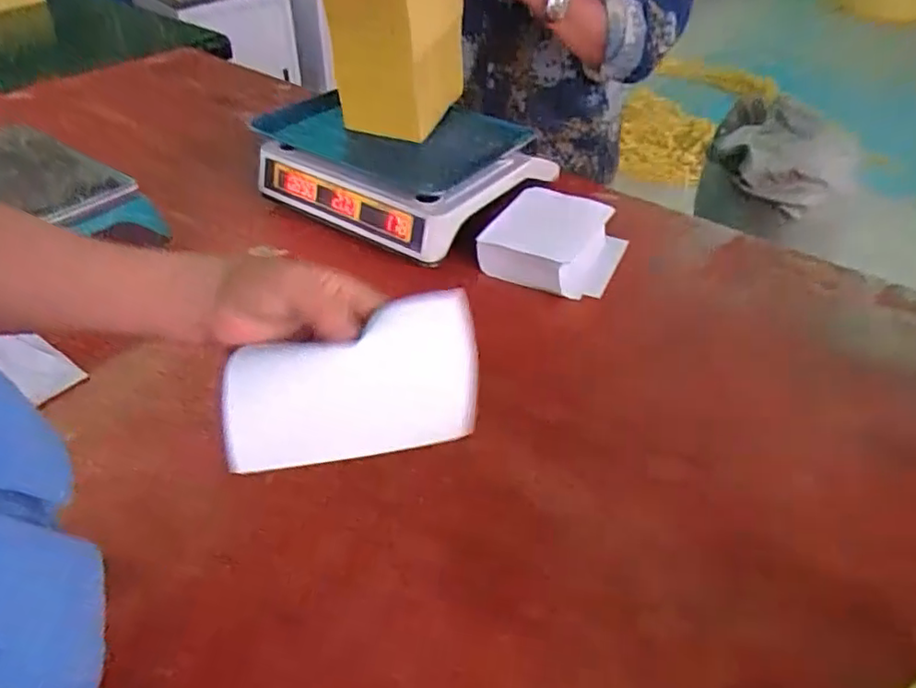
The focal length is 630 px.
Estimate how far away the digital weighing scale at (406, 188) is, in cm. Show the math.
Edges: (265, 113), (547, 182)
Real span ≈ 42.2 cm
Span in pixels = √((547 - 265)² + (182 - 113)²) = 290 px
Distance = focal length · real span / span in pixels = 630 · 42.2 / 290 = 91.7 cm
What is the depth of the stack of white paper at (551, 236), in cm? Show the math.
Edges: (486, 226), (619, 263)
Real span ≈ 17.7 cm
Span in pixels = √((619 - 486)² + (263 - 226)²) = 138 px
Distance = focal length · real span / span in pixels = 630 · 17.7 / 138 = 80.8 cm
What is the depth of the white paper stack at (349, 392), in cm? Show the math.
Edges: (220, 407), (478, 360)
Real span ≈ 16.5 cm
Span in pixels = √((478 - 220)² + (407 - 360)²) = 262 px
Distance = focal length · real span / span in pixels = 630 · 16.5 / 262 = 39.7 cm
